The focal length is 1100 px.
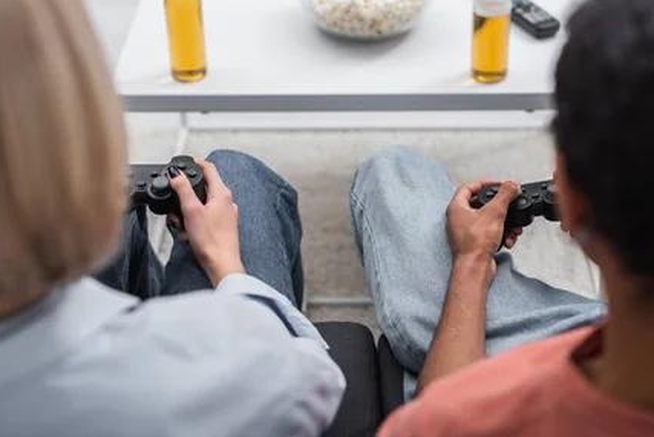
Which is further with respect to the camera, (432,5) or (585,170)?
(432,5)

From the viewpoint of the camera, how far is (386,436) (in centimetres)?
82

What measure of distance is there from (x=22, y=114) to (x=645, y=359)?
43cm

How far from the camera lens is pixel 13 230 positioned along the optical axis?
0.73 metres

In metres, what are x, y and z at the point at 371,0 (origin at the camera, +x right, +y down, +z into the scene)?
(0.07, -0.34, 1.70)

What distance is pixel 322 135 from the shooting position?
92.8 inches

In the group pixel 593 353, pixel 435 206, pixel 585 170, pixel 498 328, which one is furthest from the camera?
pixel 435 206

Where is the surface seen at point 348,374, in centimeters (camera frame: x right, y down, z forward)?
(2, 18, 127)

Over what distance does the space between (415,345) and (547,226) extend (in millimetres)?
903

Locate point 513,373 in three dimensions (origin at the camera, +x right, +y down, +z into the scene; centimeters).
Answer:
(14, 11, 80)

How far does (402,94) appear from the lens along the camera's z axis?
1.65 m

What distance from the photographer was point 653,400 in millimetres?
713

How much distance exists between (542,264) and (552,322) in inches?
31.0

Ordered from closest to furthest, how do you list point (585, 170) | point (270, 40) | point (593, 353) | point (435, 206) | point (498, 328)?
point (585, 170) < point (593, 353) < point (498, 328) < point (435, 206) < point (270, 40)

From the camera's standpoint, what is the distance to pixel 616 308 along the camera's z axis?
0.73m

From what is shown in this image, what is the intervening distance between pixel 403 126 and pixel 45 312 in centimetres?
164

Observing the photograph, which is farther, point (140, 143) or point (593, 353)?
point (140, 143)

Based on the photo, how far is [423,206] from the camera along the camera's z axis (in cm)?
151

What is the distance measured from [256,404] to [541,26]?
3.53 feet

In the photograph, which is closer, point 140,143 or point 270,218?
point 270,218

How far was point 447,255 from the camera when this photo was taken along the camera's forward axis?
4.62 ft

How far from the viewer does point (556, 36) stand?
69.6 inches

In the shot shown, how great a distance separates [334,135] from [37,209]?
5.41 ft
